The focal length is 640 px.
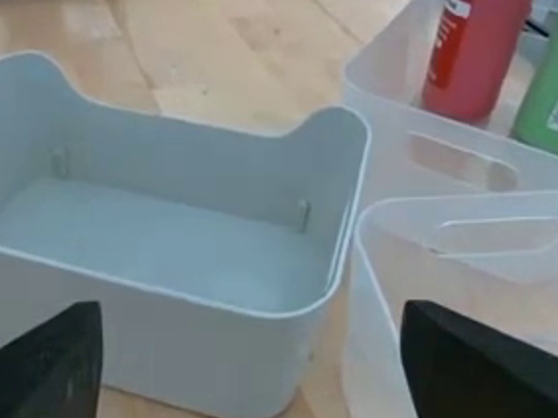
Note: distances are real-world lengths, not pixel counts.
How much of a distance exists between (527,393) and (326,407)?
208 millimetres

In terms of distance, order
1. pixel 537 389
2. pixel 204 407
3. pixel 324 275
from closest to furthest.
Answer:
pixel 537 389, pixel 204 407, pixel 324 275

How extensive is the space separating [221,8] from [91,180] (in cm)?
26.1

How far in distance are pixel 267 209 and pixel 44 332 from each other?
267 millimetres

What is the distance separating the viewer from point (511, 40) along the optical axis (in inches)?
16.39

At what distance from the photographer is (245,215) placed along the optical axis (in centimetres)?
35.7

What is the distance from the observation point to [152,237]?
34.1 cm

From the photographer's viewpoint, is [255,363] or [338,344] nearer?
[255,363]

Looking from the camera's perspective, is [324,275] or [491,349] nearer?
[491,349]

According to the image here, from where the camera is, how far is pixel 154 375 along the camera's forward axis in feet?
0.813

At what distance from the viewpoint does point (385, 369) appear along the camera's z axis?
0.794 feet

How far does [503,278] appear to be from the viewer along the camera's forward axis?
347 mm

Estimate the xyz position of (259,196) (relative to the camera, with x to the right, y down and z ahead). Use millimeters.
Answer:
(-12, -7, 349)

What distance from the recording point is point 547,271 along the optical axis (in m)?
0.344

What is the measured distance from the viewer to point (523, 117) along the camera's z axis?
435 mm

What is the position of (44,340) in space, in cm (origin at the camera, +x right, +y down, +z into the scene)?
(-3.2, 1.8, 8.4)
